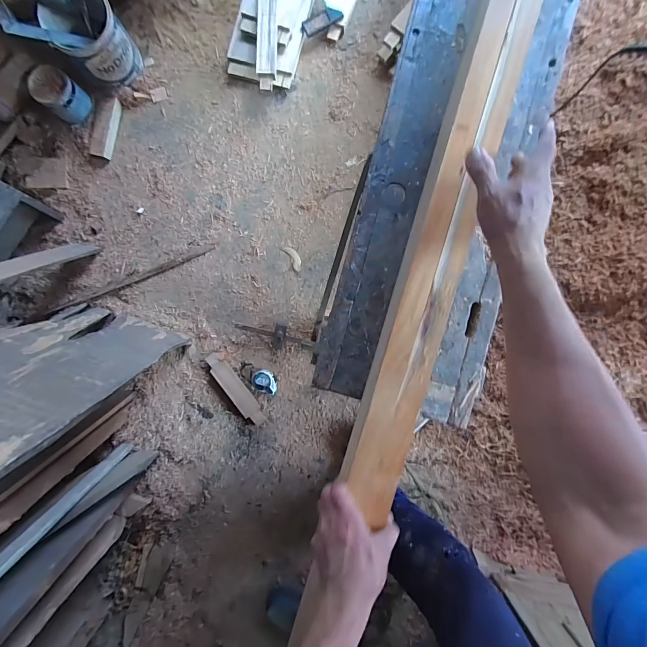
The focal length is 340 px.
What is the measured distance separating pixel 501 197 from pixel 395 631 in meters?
1.326

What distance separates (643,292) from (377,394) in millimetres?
674

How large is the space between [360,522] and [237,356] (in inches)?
28.52

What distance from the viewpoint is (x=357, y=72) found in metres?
1.049

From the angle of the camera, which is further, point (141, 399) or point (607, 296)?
point (141, 399)

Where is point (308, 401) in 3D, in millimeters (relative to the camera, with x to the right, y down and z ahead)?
(-46, 241, 1044)

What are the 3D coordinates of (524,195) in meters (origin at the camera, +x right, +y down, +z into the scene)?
(0.201, -0.129, 0.338)

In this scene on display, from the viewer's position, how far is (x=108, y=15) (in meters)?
0.897

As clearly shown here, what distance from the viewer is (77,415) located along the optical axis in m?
0.642

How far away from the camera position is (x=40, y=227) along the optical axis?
3.423 ft

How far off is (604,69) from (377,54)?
60.5 centimetres

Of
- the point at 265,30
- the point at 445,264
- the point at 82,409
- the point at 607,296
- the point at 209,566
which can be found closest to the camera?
the point at 445,264

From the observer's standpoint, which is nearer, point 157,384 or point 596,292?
point 596,292

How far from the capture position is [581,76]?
2.872 ft

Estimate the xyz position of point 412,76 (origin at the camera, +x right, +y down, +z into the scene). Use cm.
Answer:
(14.9, -41.2, 55.7)

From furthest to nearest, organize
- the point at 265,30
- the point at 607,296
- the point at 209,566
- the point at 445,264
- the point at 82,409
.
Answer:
the point at 209,566 > the point at 265,30 > the point at 607,296 > the point at 82,409 > the point at 445,264

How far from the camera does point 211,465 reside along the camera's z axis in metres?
1.025

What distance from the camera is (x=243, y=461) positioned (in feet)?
3.350

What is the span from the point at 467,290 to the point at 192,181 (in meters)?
0.923

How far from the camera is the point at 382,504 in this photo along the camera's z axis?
0.442 metres

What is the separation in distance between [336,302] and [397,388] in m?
0.183

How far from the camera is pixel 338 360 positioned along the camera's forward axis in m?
0.558

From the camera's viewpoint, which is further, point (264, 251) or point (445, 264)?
point (264, 251)
